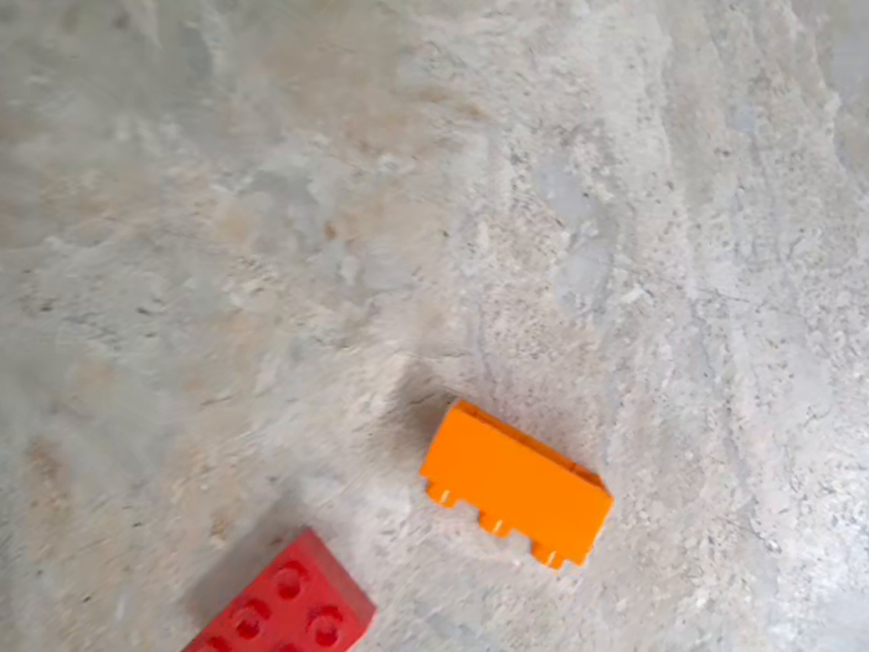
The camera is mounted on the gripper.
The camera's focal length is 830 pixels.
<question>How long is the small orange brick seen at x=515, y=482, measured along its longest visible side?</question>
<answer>Roughly 0.05m.</answer>
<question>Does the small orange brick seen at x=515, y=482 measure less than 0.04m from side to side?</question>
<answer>Yes</answer>
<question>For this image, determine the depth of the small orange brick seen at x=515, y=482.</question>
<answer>Roughly 0.22m from the viewpoint.</answer>
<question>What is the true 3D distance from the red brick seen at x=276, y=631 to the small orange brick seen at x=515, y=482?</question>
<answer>The distance is about 0.08m.</answer>
